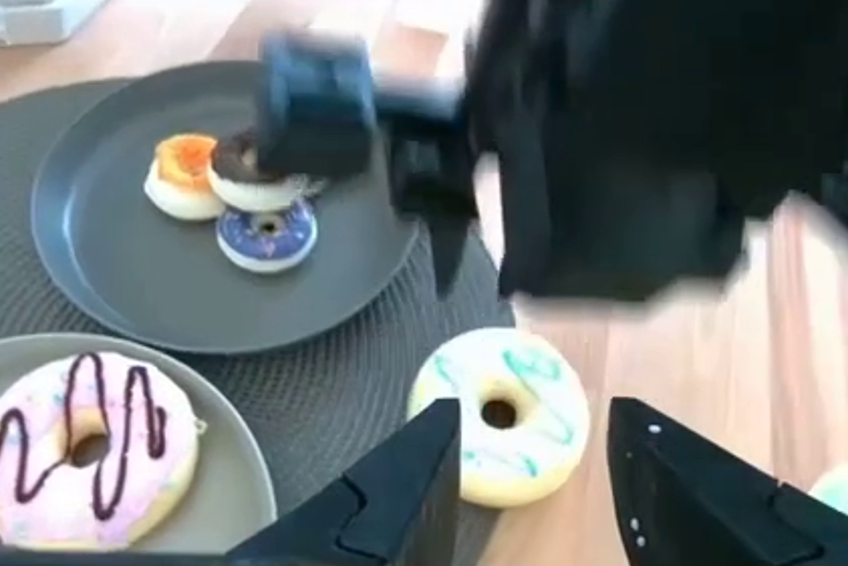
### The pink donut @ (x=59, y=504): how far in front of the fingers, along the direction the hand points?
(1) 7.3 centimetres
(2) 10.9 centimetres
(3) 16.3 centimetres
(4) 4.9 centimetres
(2) 10.9 centimetres

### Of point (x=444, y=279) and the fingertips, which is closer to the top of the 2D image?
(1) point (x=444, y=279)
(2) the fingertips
(1) point (x=444, y=279)

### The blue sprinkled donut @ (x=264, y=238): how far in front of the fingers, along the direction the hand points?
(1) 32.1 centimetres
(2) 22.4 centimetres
(2) 22.4 centimetres

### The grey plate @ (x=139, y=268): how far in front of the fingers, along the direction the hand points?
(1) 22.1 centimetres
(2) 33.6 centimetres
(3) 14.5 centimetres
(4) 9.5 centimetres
(1) 22.1 centimetres

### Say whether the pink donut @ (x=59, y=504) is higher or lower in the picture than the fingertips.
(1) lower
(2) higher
(1) lower

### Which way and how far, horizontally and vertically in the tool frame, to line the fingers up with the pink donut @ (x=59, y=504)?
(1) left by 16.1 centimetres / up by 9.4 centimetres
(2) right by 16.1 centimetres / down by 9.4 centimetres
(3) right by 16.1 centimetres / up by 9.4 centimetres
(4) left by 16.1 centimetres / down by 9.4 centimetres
(4) left by 16.1 centimetres / down by 9.4 centimetres

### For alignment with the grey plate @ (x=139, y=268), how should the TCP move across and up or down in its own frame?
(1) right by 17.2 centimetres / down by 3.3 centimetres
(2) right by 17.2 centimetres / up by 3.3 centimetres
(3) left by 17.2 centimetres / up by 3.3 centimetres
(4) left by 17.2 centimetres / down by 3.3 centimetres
(4) left by 17.2 centimetres / down by 3.3 centimetres

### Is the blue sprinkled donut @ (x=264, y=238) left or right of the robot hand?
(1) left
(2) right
(1) left

